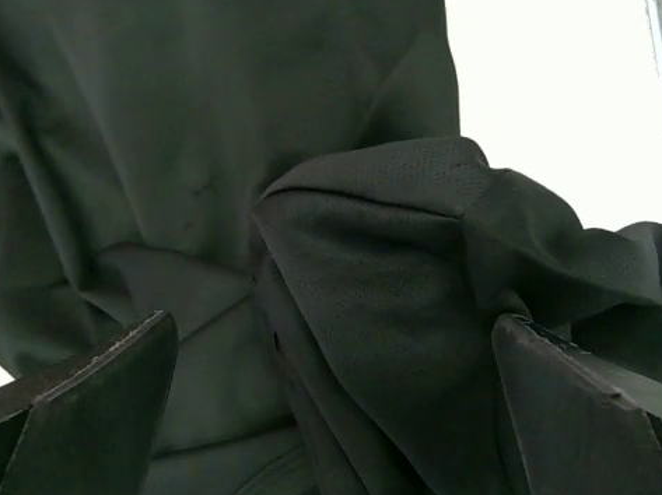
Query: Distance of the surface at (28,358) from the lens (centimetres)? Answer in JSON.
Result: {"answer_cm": 26.4}
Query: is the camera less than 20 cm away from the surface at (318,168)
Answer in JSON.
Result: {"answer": true}
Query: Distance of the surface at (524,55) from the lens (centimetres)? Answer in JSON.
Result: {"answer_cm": 19.4}
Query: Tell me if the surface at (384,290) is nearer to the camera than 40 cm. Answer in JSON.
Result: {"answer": true}
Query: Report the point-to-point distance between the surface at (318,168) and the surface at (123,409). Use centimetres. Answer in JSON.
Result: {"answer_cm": 8.7}
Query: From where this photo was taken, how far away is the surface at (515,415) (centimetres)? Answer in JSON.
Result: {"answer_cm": 13.2}
